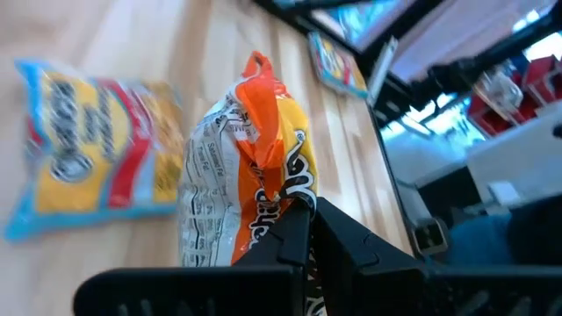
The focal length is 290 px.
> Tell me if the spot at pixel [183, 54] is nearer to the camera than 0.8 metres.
Yes.
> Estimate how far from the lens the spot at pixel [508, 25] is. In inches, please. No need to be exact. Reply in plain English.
Measured from the camera, the spot at pixel [508, 25] is 66 inches away.
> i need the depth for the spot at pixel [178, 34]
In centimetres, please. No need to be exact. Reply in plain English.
Looking through the camera, the spot at pixel [178, 34] is about 36 centimetres away.
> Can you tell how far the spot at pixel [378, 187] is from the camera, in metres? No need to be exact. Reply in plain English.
The depth of the spot at pixel [378, 187] is 0.48 metres.
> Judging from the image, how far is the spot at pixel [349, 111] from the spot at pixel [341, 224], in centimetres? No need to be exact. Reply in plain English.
Between the spot at pixel [349, 111] and the spot at pixel [341, 224], the distance is 50 centimetres.
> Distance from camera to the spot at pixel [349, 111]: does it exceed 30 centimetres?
Yes.
